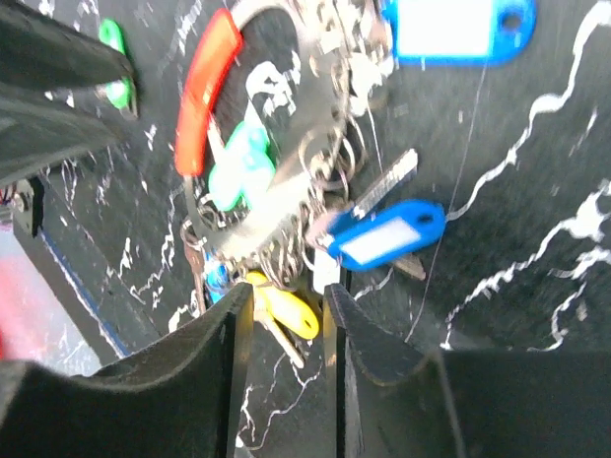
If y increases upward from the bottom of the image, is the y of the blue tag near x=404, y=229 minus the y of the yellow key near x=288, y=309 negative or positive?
positive

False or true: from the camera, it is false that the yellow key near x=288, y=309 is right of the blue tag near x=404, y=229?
true

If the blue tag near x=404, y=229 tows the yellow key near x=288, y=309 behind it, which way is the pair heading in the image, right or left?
right

